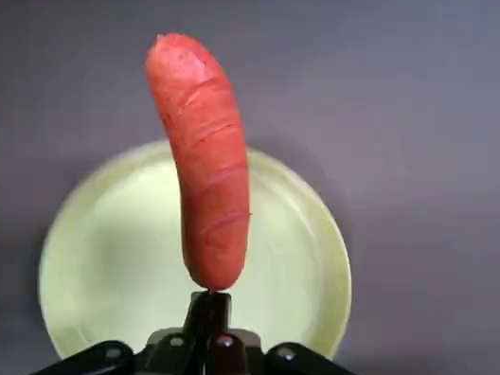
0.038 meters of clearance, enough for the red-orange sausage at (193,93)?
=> Yes.
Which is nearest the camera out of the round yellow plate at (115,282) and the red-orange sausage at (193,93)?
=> The red-orange sausage.
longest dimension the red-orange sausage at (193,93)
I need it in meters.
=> Roughly 0.086 meters.
